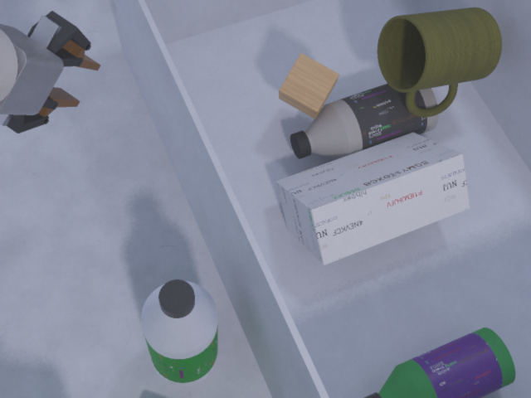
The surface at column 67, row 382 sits 75.6 centimeters from the camera.
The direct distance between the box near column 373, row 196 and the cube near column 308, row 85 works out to 14.9 centimeters.
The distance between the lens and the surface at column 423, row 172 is 76.1 centimeters.
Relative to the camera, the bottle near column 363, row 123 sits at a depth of 83.8 centimeters.
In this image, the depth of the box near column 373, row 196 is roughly 75.0 centimeters.
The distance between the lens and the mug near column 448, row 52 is 77.7 centimeters.
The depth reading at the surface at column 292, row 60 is 95.5 centimeters.
